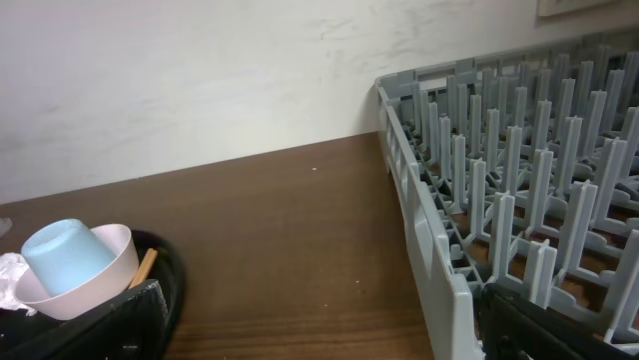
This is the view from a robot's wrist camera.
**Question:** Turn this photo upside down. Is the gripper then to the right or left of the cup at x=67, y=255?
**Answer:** left

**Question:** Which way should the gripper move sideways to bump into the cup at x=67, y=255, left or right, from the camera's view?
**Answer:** left

